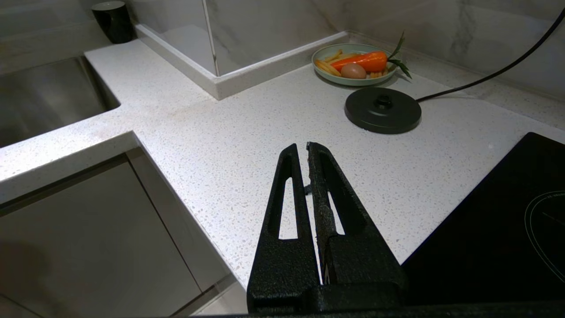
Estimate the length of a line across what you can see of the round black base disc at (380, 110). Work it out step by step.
Physical size ≈ 14.0 cm
Edges: (344, 106), (421, 115)
Apparent size = sqrt((421 - 344)^2 + (115 - 106)^2) = 78 px
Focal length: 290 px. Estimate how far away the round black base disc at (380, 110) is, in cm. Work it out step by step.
Depth = focal length * physical size / apparent size = 290 * 14.0 / 78 = 52.1 cm
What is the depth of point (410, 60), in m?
0.67
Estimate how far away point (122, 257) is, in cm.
70.7
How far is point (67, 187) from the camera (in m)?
0.53
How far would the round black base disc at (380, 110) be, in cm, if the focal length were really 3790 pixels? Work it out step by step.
Depth = focal length * physical size / apparent size = 3790 * 14.0 / 78 = 680.3 cm
